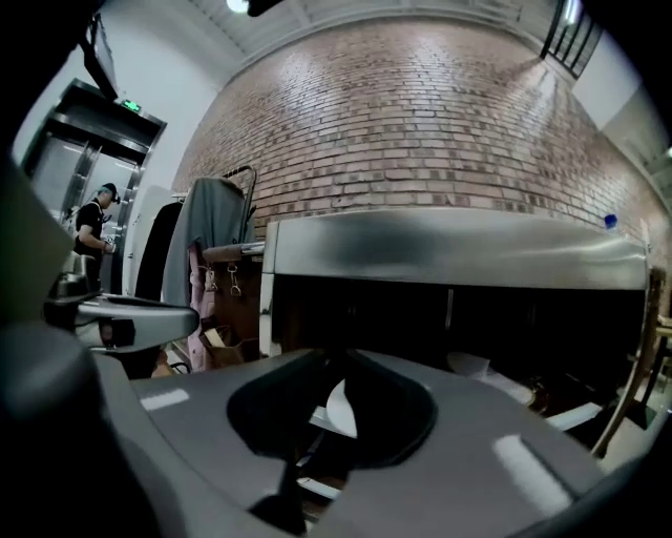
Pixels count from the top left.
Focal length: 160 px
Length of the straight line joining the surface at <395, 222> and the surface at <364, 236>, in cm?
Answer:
3.6 cm.
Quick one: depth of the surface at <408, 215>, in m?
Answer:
0.154 m.
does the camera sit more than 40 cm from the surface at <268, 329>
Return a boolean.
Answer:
False
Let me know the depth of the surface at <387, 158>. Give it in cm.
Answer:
64.9 cm.
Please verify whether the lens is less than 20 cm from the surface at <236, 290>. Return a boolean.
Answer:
False
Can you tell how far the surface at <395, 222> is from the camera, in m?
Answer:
0.159 m.
